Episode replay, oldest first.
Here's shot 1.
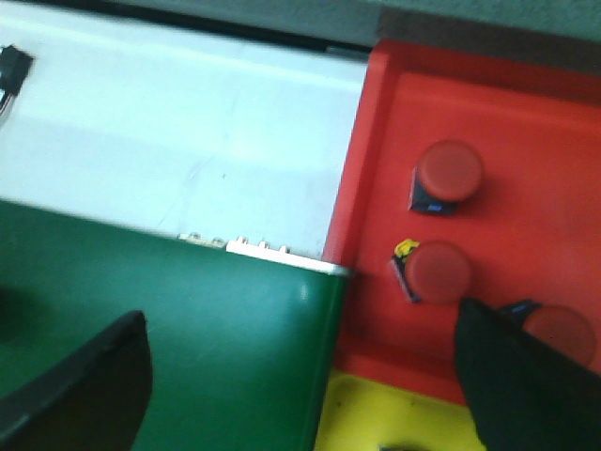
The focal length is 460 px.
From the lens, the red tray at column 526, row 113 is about 34.9 cm away.
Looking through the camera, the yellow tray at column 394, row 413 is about 32.6 cm away.
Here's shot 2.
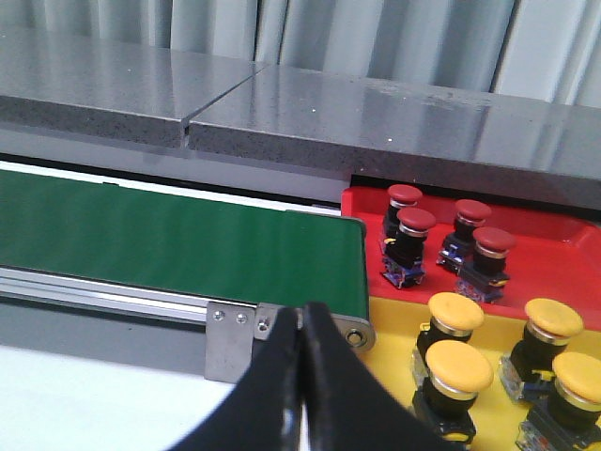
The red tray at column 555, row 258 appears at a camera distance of 56.3 cm.
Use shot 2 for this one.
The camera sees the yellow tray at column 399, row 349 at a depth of 39.1 cm.
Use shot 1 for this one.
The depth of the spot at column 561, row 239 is 33.2 cm.
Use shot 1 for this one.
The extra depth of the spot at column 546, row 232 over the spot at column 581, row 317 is 8.0 cm.
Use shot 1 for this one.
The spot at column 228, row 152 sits 36.9 cm from the camera.
